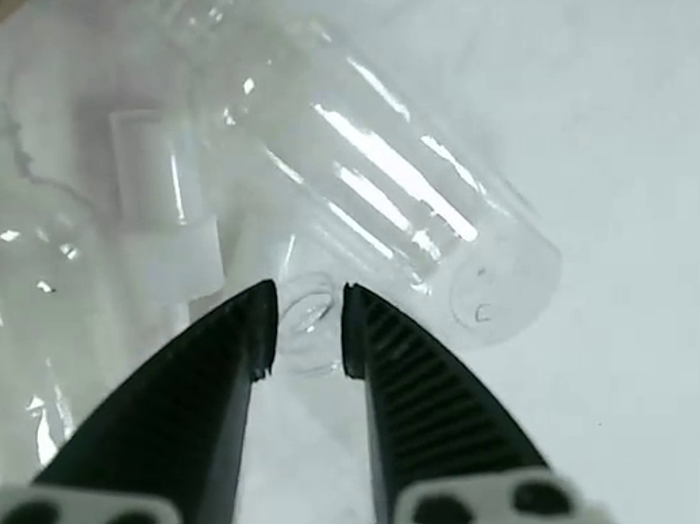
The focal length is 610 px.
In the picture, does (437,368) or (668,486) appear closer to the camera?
(437,368)

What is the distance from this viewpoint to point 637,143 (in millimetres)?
211

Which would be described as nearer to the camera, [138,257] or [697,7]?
[138,257]

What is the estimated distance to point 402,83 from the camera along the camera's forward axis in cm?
17.9

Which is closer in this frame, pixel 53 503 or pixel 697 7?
pixel 53 503

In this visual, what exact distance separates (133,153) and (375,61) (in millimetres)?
72

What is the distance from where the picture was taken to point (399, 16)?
0.563ft

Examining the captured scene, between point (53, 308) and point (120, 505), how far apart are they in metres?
0.092

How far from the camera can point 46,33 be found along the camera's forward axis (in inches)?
5.92

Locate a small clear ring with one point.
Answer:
(308, 319)

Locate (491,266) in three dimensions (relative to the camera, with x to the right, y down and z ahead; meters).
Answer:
(0.048, 0.002, 0.208)

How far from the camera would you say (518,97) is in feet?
0.628

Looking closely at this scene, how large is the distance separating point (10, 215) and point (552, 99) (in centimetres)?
16.2

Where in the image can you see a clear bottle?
[391,196]

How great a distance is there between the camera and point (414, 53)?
0.176 meters

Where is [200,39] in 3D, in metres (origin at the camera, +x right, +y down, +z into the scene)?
(-0.040, -0.060, 0.162)

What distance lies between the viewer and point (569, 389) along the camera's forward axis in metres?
0.235

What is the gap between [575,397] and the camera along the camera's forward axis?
237mm

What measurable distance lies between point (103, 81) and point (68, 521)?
0.122 m
